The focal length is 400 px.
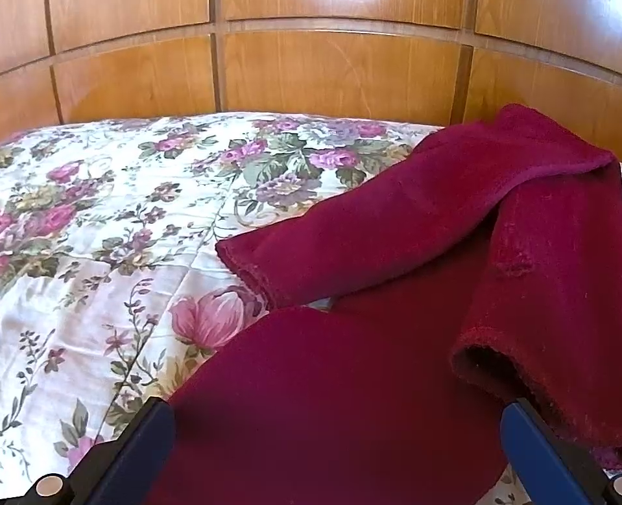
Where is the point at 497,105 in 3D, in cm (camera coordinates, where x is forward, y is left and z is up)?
(54.1, -28.1, 23.3)

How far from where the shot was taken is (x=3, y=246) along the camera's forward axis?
31.1cm

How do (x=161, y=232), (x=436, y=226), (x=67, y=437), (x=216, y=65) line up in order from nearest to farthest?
(x=67, y=437) → (x=436, y=226) → (x=161, y=232) → (x=216, y=65)

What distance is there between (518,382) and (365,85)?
0.532 metres

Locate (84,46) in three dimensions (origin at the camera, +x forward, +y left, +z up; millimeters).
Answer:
(603, 432, 399)

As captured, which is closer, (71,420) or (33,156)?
(71,420)

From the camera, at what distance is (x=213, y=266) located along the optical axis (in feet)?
0.894

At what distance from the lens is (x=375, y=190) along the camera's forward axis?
0.989 ft

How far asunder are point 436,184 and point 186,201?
0.217 meters

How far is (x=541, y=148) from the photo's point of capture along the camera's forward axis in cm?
30.8

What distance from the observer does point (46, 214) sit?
351 millimetres

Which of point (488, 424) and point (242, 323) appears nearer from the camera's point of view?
point (488, 424)

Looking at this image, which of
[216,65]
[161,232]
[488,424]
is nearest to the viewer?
[488,424]

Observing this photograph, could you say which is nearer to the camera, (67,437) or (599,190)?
(67,437)

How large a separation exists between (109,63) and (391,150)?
55.6 cm

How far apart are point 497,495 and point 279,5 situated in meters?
0.632

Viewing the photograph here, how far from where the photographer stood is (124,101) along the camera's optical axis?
660mm

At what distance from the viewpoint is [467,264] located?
0.791 ft

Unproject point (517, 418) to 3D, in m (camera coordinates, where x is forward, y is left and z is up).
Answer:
(0.092, -0.056, -0.045)

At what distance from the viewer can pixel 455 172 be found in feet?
0.999

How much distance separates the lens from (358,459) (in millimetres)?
118

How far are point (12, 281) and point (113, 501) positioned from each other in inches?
10.74

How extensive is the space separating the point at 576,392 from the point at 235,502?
0.142 m
